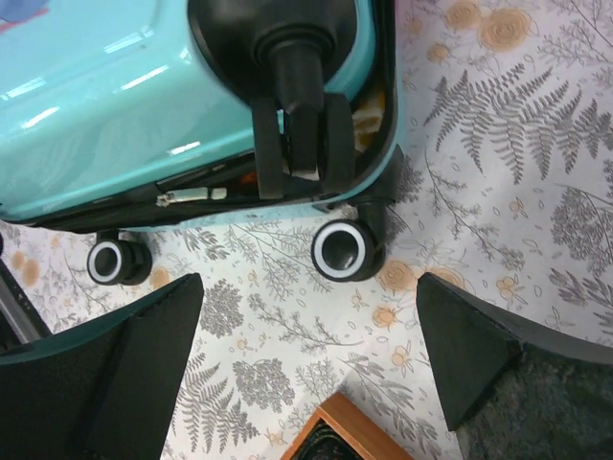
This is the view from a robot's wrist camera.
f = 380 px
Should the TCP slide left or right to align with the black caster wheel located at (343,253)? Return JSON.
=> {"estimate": "right"}
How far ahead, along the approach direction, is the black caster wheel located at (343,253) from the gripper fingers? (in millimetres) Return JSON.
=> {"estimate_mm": 110}
